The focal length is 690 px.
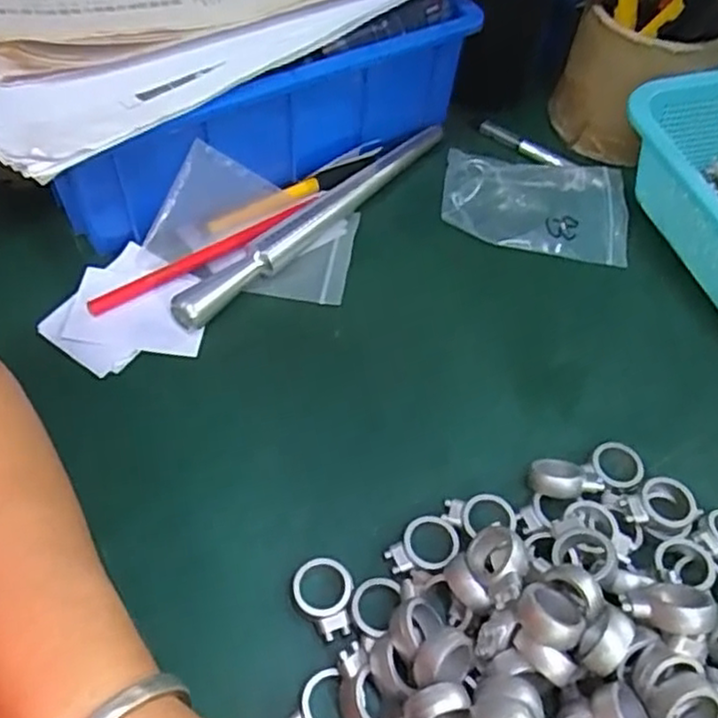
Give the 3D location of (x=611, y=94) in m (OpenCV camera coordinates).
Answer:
(0.165, -0.173, 0.449)

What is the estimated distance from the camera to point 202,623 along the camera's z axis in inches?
11.59

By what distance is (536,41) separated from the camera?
0.495 metres

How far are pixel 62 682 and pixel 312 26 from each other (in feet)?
1.185

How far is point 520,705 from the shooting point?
25.2 cm

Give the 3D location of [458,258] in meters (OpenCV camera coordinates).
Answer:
(0.062, -0.063, 0.428)

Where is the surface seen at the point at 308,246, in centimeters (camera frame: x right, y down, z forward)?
(-3.1, -7.0, 42.8)

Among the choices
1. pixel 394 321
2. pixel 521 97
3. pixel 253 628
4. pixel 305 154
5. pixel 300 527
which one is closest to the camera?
pixel 253 628

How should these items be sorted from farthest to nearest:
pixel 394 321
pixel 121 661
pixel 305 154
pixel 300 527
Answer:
pixel 305 154, pixel 394 321, pixel 300 527, pixel 121 661

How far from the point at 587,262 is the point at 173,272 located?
0.257 m

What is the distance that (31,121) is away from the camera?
1.158 feet

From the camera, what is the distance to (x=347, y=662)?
269mm

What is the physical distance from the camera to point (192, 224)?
427mm

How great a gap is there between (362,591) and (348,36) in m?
0.315

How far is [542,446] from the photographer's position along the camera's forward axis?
35.3 cm

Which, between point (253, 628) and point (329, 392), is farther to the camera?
point (329, 392)

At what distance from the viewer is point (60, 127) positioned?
352mm

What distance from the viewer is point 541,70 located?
20.18 inches

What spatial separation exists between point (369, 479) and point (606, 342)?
0.167 meters

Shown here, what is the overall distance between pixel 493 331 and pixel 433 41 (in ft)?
0.618

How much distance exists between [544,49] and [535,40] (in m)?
0.012

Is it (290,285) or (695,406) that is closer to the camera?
(695,406)

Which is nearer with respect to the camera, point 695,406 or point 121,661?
point 121,661
